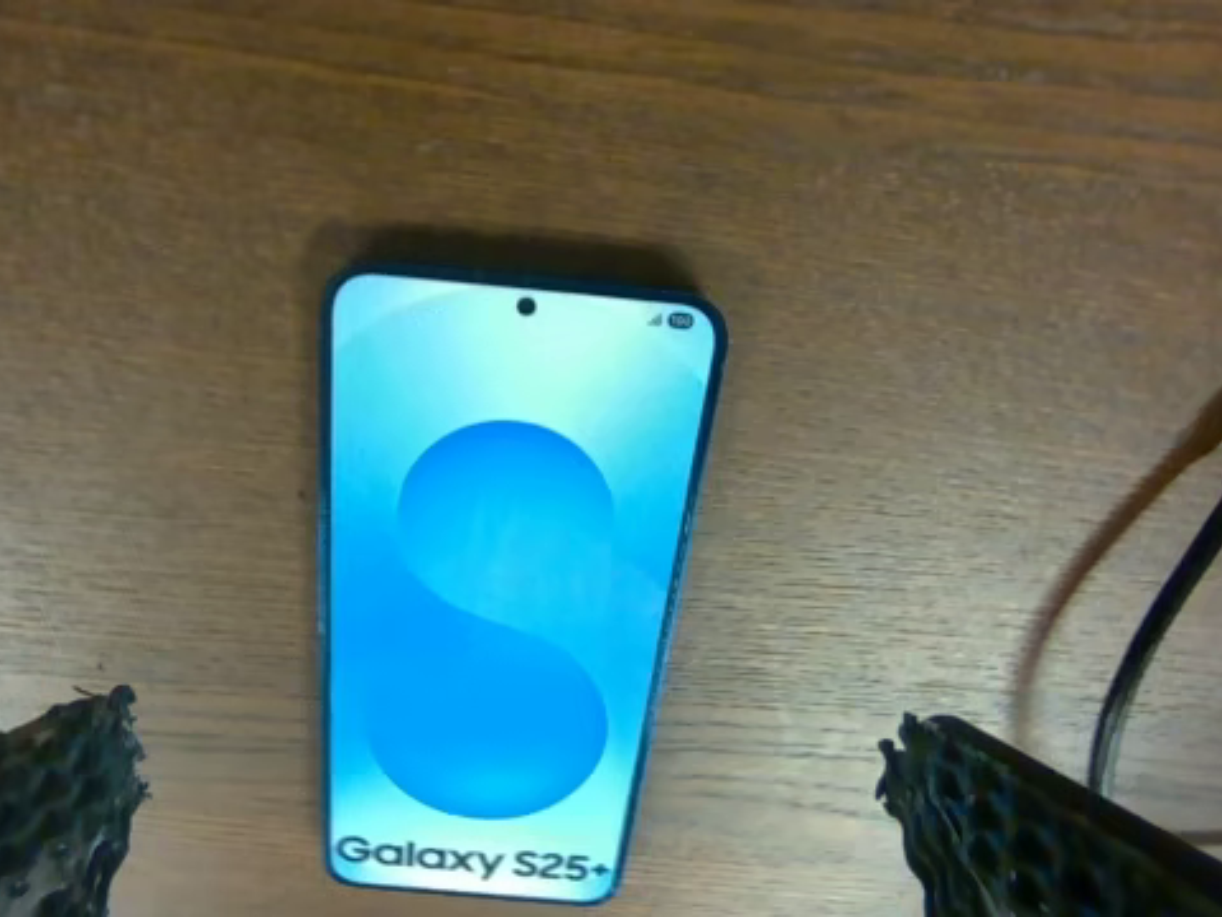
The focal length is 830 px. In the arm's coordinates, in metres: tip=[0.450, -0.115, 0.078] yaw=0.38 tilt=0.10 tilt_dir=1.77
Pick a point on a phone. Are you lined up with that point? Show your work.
Phone: at (520, 393)
Spot straight below the gripper: (520, 494)
Gap right in the image ~ 0.000 m
Gap up in the image ~ 0.022 m
Image right, in the arm's axes = (cos(yaw), sin(yaw)) = (cos(0.38), sin(0.38)) = (0.929, 0.371)
Image up, in the arm's axes = (-sin(yaw), cos(yaw)) = (-0.371, 0.929)
Move = gap right * image right + gap up * image up = 0.000 * (0.929, 0.371) + 0.022 * (-0.371, 0.929) = (-0.008, 0.020) m
Target = tip + move = (0.450, -0.115) + (-0.008, 0.020) = (0.442, -0.095) m
Length of the move = sqrt((-0.008)**2 + 0.020**2) = 0.022 m
Lined up (within 0.02 m)? 0.022 >= 0.02, so no
